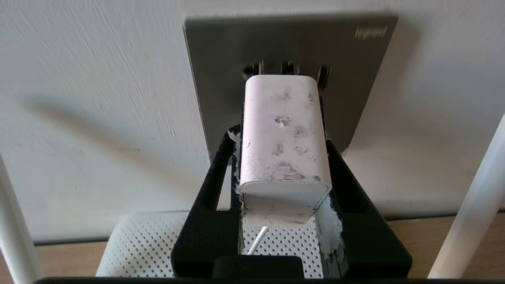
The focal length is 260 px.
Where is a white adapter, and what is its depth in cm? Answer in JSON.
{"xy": [285, 168], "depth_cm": 8.6}
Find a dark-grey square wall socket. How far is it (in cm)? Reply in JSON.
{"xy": [337, 42], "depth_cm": 10.7}
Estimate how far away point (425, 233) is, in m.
0.230
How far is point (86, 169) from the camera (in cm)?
17.1
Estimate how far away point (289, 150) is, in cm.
8.9
